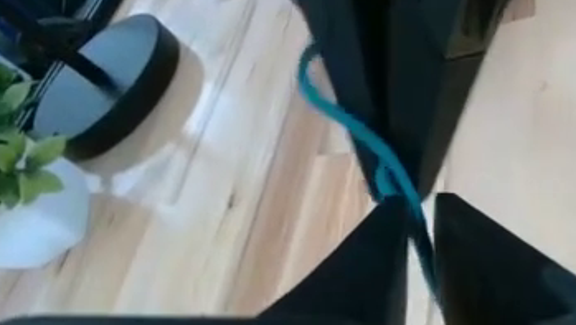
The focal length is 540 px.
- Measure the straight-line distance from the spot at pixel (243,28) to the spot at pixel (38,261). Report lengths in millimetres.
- 240 mm
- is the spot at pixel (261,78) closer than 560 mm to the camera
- yes
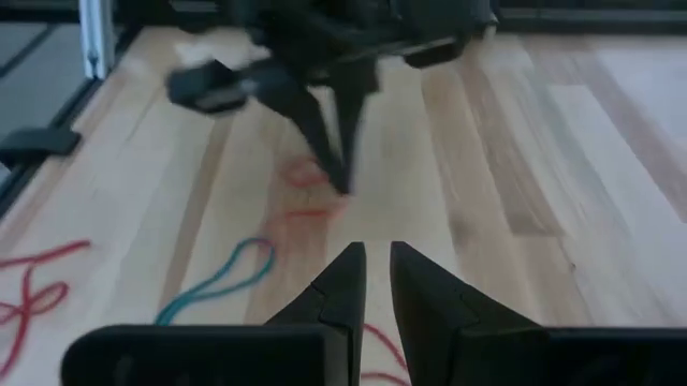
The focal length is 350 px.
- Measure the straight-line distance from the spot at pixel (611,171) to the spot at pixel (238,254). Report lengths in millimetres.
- 305 mm
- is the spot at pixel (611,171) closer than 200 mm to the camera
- no
